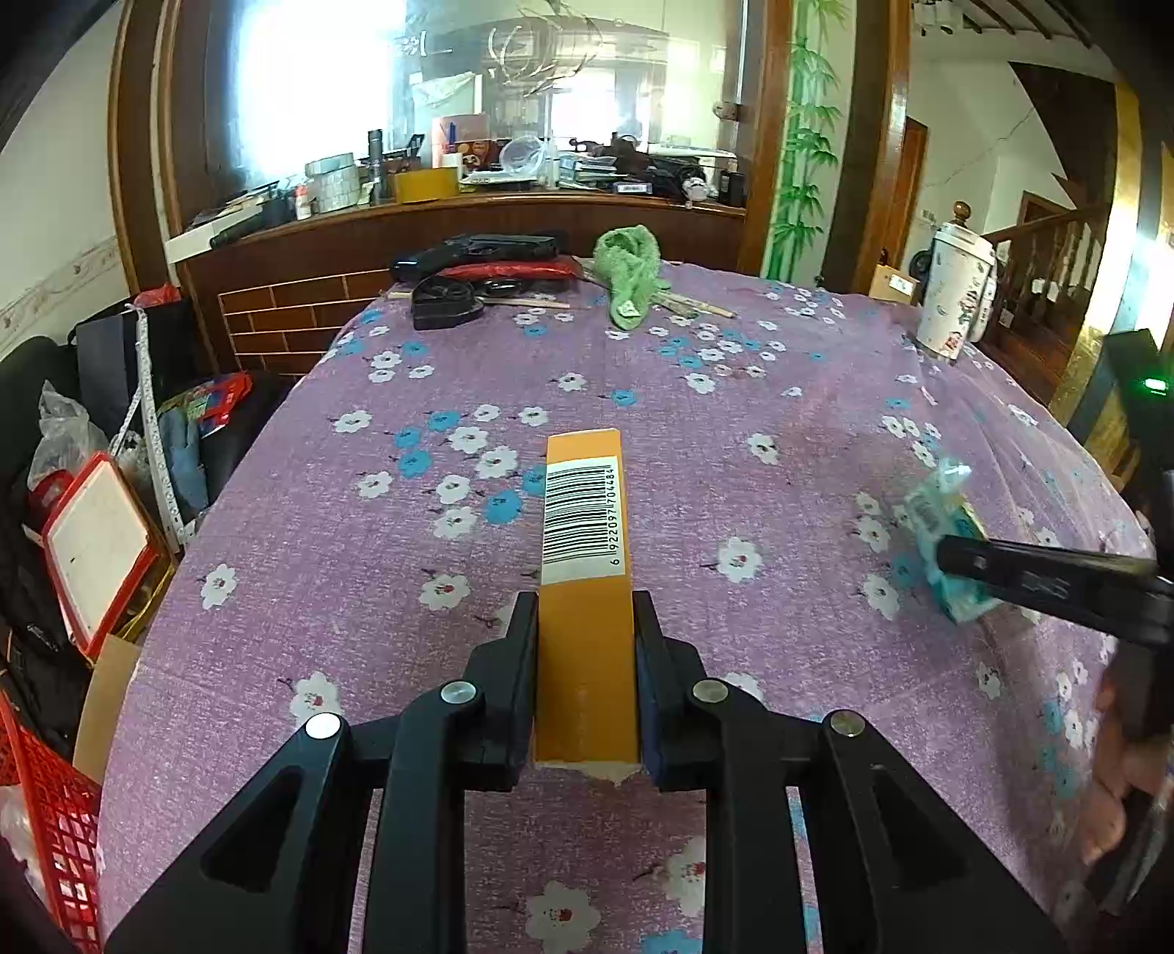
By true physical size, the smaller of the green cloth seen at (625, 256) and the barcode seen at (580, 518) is the barcode.
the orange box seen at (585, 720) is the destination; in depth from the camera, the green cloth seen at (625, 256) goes closer
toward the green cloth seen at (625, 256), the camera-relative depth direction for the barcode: farther
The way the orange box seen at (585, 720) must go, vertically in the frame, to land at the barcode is up.
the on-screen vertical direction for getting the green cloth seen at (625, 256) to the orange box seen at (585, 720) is down
